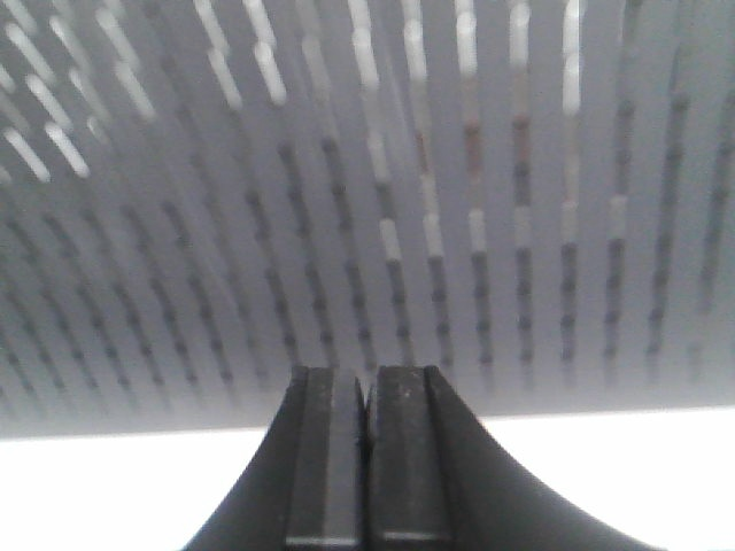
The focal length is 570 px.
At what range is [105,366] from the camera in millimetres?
253

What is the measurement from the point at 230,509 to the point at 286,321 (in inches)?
6.59

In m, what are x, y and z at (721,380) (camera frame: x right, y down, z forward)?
(0.143, 0.049, 0.230)

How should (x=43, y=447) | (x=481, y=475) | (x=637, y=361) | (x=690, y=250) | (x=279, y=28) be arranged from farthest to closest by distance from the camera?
(x=43, y=447) > (x=637, y=361) > (x=690, y=250) > (x=279, y=28) > (x=481, y=475)

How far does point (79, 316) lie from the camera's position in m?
0.24

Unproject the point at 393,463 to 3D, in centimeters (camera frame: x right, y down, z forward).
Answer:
(0.4, 2.9, 8.1)

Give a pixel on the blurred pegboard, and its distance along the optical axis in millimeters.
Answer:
(368, 207), 208 millimeters

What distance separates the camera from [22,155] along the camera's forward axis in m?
0.21

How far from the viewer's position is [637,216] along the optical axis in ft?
0.66

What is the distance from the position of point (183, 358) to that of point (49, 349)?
0.06 m

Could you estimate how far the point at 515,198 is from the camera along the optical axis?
0.20 meters

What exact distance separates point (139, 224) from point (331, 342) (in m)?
0.09

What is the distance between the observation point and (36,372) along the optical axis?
0.843 feet

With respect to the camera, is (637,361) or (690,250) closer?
(690,250)

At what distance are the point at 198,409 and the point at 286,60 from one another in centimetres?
16.2

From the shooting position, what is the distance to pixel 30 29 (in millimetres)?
195

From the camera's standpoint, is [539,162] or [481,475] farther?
[539,162]

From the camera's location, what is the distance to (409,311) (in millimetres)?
227
